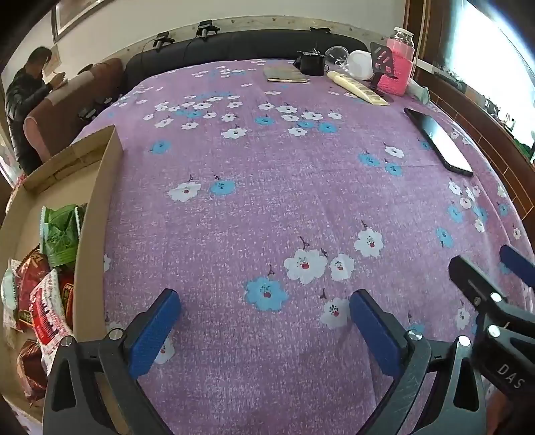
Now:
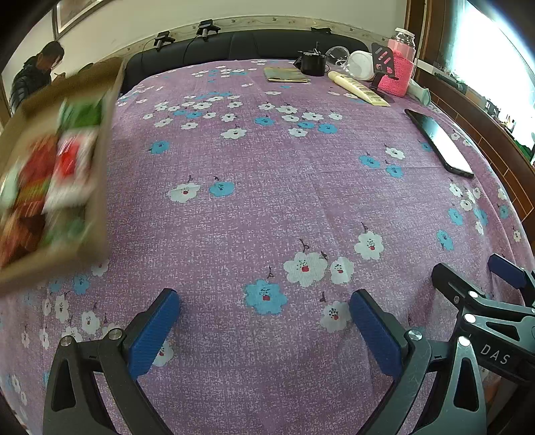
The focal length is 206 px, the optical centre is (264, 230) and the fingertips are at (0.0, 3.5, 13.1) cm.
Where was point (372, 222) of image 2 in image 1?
[372, 219]
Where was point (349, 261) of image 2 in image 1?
[349, 258]
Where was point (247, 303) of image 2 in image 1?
[248, 300]
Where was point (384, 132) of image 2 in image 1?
[383, 131]
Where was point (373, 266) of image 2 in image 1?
[373, 262]
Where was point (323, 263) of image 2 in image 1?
[323, 260]
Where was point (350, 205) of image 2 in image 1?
[350, 203]
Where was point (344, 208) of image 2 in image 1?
[344, 206]
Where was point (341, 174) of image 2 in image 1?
[341, 173]
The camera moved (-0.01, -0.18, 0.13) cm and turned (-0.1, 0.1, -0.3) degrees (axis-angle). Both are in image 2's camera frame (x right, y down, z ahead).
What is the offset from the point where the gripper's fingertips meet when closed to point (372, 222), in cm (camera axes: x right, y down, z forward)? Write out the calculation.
Match in image 1: (372, 219)
Lens distortion: too large to triangulate
Depth by eye ≈ 14.1 cm
Right of the camera ≈ 8.3 cm
Down from the camera ≈ -0.7 cm
Offset = (right, down, depth) - fingertips = (8.3, -0.7, 14.1) - (0.0, 3.5, 13.1) = (8.3, -4.2, 1.0) cm
Between the fingers? no
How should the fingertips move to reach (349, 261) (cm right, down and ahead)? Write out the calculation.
Match in image 1: (349, 258)
Lens distortion: small
Without the rotation = (349, 258) rotated by (0.1, -0.1, 0.3) degrees = (348, 258)
Parallax in y = 258 - 261 = -3 px, too small to triangulate
Depth by eye ≈ 12.4 cm
Right of the camera ≈ 5.5 cm
Down from the camera ≈ 2.0 cm
Offset = (right, down, depth) - fingertips = (5.5, 2.0, 12.4) - (0.0, 3.5, 13.1) = (5.5, -1.5, -0.7) cm
Between the fingers? no
